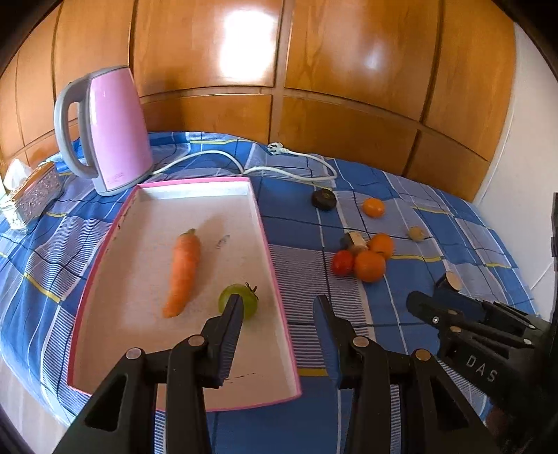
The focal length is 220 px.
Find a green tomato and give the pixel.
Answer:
(244, 297)

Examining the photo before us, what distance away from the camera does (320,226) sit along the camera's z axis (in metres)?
0.298

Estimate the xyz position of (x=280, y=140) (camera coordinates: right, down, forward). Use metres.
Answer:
(0.007, -0.248, 0.475)

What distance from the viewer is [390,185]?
430 mm

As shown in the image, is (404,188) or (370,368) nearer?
(370,368)

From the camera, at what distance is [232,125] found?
0.445 meters

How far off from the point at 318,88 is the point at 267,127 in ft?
0.502

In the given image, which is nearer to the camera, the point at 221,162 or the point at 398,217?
the point at 398,217

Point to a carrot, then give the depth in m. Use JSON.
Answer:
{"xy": [183, 272], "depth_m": 0.179}

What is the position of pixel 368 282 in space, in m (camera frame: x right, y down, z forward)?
(0.103, 0.044, 0.225)

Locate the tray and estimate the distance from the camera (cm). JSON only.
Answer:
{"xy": [271, 280], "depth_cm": 19.4}

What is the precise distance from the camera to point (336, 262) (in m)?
0.229

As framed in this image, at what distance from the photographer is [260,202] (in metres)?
0.319

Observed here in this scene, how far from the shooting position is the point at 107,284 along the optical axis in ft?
0.563

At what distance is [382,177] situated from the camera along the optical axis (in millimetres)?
446

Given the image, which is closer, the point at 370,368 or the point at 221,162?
the point at 370,368

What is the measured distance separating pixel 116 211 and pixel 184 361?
1.068 ft

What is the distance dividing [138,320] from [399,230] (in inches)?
15.04

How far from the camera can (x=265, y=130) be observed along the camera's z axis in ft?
1.501

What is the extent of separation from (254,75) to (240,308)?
1.566 ft
